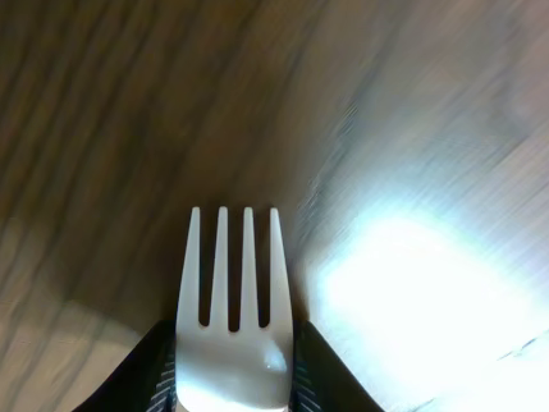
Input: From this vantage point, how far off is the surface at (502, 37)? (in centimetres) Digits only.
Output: 7.3
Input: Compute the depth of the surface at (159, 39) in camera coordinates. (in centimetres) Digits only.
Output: 6.9
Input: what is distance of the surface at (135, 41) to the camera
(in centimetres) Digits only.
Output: 6.9
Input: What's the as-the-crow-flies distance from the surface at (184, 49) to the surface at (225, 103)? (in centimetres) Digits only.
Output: 1.2
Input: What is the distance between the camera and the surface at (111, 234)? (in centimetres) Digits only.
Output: 8.3
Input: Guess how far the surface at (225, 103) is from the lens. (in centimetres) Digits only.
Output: 7.4
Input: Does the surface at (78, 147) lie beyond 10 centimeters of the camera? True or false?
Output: False
